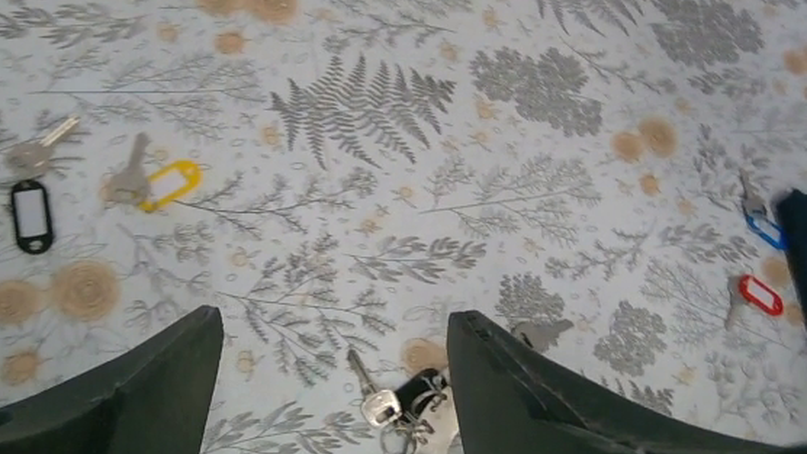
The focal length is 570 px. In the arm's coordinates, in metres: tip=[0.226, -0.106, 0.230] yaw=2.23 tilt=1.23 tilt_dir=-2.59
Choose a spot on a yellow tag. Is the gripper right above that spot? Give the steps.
Yellow tag: at (176, 179)
Going straight down, the gripper lands at: (238, 396)
Error right in the picture ≈ -0.050 m
Error up in the picture ≈ 0.140 m
Picture right, in the arm's axes = (cos(yaw), sin(yaw)) = (cos(2.23), sin(2.23)) = (-0.612, 0.790)
Picture up, in the arm's axes = (-sin(yaw), cos(yaw)) = (-0.790, -0.612)
Move = error right * picture right + error up * picture up = -0.050 * (-0.612, 0.790) + 0.140 * (-0.790, -0.612) = (-0.080, -0.125) m
New position = tip + move = (0.226, -0.106) + (-0.080, -0.125) = (0.146, -0.231) m
Length of the move = sqrt((-0.080)^2 + (-0.125)^2) = 0.148 m
Lined up (within 0.02 m)? 0.148 >= 0.02, so no
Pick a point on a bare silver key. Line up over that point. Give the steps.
Bare silver key: at (128, 187)
Going straight down, the gripper lands at: (238, 396)
Error right in the picture ≈ -0.079 m
Error up in the picture ≈ 0.130 m
Picture right, in the arm's axes = (cos(yaw), sin(yaw)) = (cos(2.23), sin(2.23)) = (-0.612, 0.790)
Picture up, in the arm's axes = (-sin(yaw), cos(yaw)) = (-0.790, -0.612)
Move = error right * picture right + error up * picture up = -0.079 * (-0.612, 0.790) + 0.130 * (-0.790, -0.612) = (-0.054, -0.142) m
New position = tip + move = (0.226, -0.106) + (-0.054, -0.142) = (0.172, -0.248) m
Length of the move = sqrt((-0.054)^2 + (-0.142)^2) = 0.152 m
Lined up before the move (within 0.02 m)? 0.152 >= 0.02, so no
